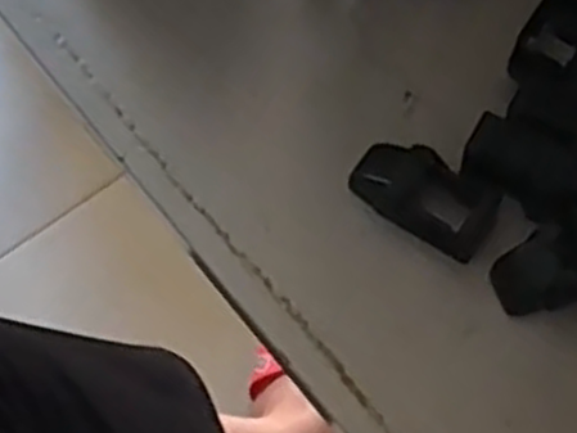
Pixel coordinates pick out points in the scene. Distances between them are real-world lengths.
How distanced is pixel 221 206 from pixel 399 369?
0.269 ft

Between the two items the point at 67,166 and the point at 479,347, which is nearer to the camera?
the point at 479,347

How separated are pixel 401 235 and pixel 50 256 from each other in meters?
0.674

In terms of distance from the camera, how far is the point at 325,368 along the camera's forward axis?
0.315 metres

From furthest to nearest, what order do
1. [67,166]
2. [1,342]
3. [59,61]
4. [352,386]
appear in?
[67,166] → [1,342] → [59,61] → [352,386]

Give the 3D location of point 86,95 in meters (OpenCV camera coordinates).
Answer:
(-0.073, -0.044, 0.360)

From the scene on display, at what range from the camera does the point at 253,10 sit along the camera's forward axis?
0.373 meters

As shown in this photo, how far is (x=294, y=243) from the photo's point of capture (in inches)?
13.10

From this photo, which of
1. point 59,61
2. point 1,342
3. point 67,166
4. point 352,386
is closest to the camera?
point 352,386

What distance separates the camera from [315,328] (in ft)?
1.053

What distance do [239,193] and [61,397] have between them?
26.5 cm

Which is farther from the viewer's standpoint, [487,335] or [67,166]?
[67,166]

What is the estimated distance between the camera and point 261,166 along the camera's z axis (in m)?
0.344

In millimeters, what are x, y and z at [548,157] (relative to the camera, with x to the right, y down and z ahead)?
(84, -19, 320)

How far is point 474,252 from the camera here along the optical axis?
1.078ft

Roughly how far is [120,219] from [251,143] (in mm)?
625

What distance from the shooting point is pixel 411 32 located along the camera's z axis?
14.53 inches

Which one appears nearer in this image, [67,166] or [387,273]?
[387,273]

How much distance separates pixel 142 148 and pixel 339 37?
0.277 ft

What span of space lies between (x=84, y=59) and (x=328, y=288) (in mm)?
129

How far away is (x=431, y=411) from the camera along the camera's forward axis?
0.307 metres

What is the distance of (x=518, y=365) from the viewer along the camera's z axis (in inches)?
12.27

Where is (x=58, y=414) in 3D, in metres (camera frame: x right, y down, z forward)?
(-0.125, 0.107, 0.549)
